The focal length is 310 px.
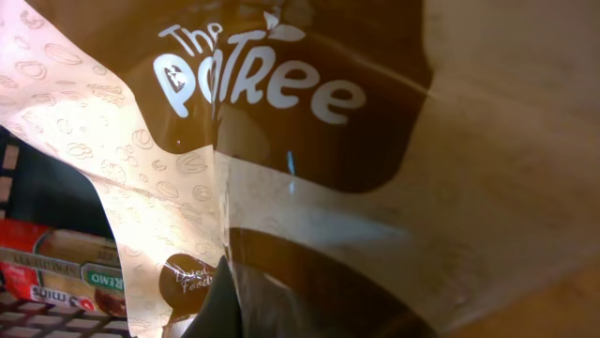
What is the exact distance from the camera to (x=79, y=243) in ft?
0.958

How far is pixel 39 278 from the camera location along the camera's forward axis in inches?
11.47

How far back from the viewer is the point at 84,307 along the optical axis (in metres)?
0.294

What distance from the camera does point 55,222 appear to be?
1.115 feet

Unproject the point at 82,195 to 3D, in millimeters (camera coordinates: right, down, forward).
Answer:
(-245, 32, 344)

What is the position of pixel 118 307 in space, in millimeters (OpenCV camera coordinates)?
(-169, 132, 285)

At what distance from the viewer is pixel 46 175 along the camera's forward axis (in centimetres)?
34.0

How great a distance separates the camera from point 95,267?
11.08 inches

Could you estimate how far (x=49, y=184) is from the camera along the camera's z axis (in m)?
0.339

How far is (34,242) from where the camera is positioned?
294mm

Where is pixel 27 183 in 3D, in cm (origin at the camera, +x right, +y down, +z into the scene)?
(-30.0, 1.8, 33.5)

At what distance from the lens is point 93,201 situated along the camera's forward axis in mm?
344
